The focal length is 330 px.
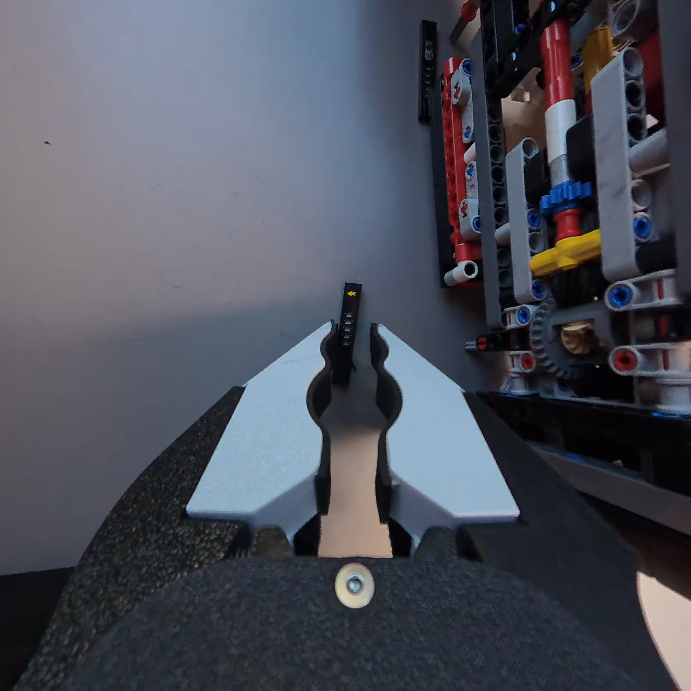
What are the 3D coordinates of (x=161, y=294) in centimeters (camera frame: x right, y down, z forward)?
(-8.1, -2.2, 14.9)

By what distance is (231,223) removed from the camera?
0.507ft

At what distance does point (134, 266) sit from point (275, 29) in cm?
12.9

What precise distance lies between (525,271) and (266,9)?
172 millimetres

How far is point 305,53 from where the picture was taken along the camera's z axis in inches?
6.38

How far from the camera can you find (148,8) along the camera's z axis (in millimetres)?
155

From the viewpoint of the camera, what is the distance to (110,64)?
0.15 m

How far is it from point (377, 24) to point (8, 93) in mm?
166

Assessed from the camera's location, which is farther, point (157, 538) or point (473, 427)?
point (473, 427)

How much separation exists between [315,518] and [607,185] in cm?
16.0

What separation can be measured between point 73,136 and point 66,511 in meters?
0.16

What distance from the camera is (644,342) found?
76mm

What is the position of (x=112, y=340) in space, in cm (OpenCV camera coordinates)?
(-10.1, -0.1, 14.6)

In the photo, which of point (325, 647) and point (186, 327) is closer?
point (325, 647)

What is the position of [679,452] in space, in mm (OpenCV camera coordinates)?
(69, 22, 64)

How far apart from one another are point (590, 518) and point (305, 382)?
0.07 m

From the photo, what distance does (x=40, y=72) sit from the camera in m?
0.15

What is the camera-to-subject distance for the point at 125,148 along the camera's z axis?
151 mm

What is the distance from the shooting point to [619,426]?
7.6 cm

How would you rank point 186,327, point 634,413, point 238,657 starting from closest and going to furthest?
point 238,657 → point 634,413 → point 186,327

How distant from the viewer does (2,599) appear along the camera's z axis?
4.87 inches

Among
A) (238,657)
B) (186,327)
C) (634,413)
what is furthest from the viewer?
(186,327)

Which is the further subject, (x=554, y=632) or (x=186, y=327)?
(x=186, y=327)
